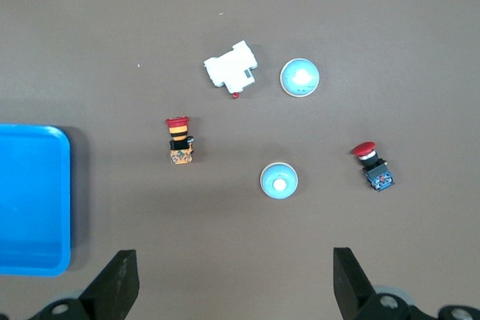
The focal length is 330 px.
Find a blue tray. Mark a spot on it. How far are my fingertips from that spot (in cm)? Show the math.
Where the fingertips would meet: at (235, 254), depth ≈ 16.4 cm
Blue tray: at (24, 158), depth ≈ 58.9 cm
Ahead = object depth − fingertip depth = 58.9 − 16.4 = 42.5 cm
Right of the fingertips ≈ -40.4 cm
Down from the fingertips ≈ -1.5 cm
Total distance = √(ahead² + right² + down²) = √(42.5² + (-40.4)² + (-1.5)²) = 58.7 cm
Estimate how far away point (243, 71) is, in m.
0.534
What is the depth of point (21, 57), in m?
0.579
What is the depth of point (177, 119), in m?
0.549
